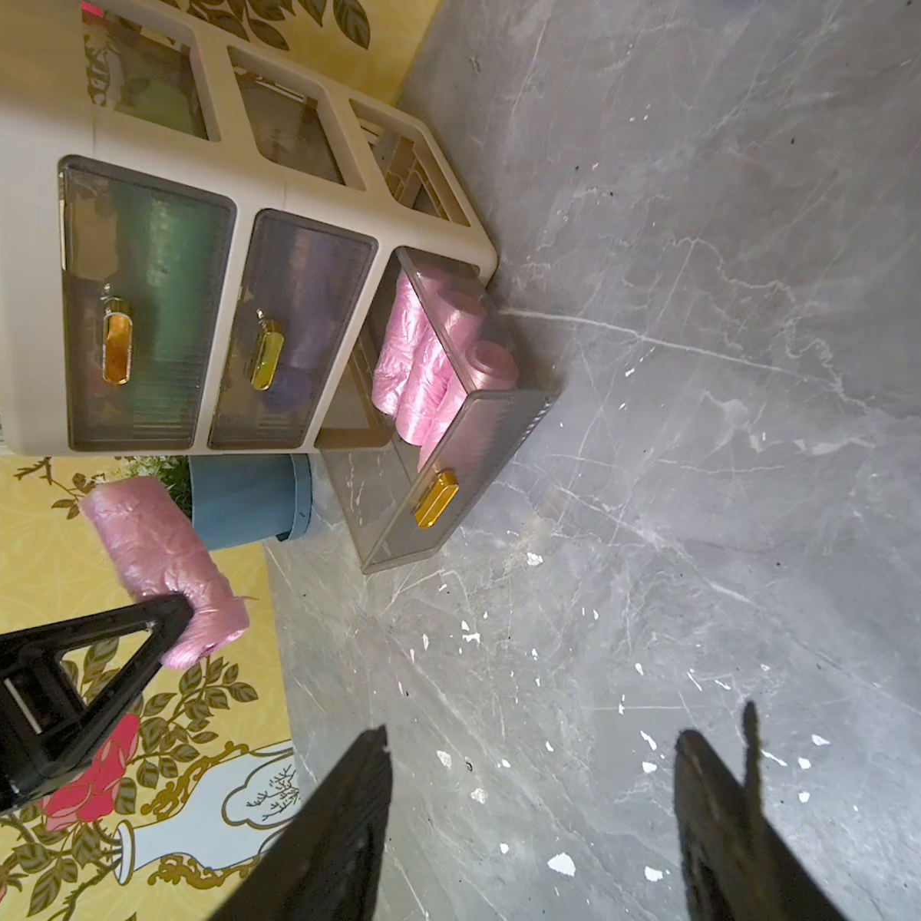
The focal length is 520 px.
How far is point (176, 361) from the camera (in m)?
0.31
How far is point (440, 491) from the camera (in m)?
0.33
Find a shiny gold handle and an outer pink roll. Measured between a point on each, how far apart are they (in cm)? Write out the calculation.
Shiny gold handle: at (443, 490), depth ≈ 32.5 cm
Outer pink roll: at (156, 551), depth ≈ 25.5 cm
Difference across the image ≈ 13.4 cm
Depth difference = 32.5 - 25.5 = 7.0 cm
Distance = √(difference across the image² + depth difference²) = √(13.4² + 7.0²) = 15.1 cm
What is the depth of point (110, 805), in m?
0.66
